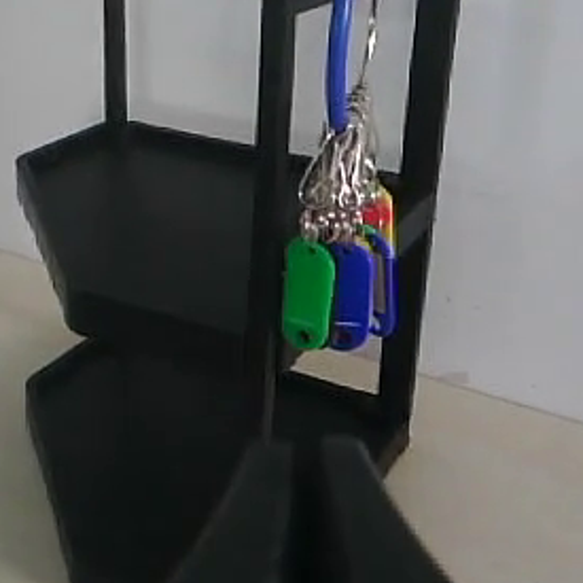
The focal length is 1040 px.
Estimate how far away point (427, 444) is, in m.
0.70
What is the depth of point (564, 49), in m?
0.65
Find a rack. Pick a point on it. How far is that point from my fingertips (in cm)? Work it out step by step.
Where the fingertips would meet: at (310, 515), depth ≈ 12.0 cm
Rack: at (160, 225), depth ≈ 56.1 cm
Ahead = object depth − fingertip depth = 56.1 − 12.0 = 44.1 cm
Right of the fingertips ≈ -8.3 cm
Down from the fingertips ≈ -3.8 cm
Straight-line distance = √(ahead² + right² + down²) = √(44.1² + (-8.3)² + (-3.8)²) = 45.0 cm
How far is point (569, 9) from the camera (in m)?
0.64
